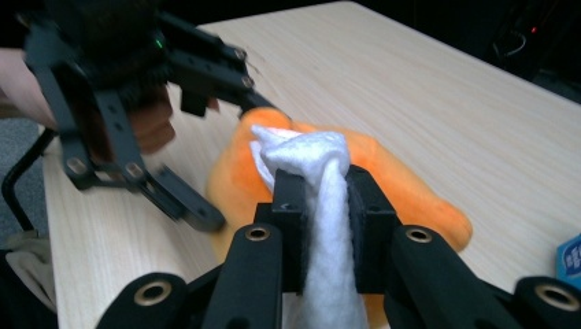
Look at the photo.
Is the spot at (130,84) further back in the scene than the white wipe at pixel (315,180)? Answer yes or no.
Yes

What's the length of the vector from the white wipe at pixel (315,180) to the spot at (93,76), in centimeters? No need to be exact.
Somewhere around 13 cm.

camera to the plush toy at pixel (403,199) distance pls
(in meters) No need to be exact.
Looks like 0.10 m.

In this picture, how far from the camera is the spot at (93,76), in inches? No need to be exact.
6 in or so.

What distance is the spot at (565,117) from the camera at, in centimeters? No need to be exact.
The camera is 37 cm from the spot at (565,117).

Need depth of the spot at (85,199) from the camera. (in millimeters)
It's 255 mm away.

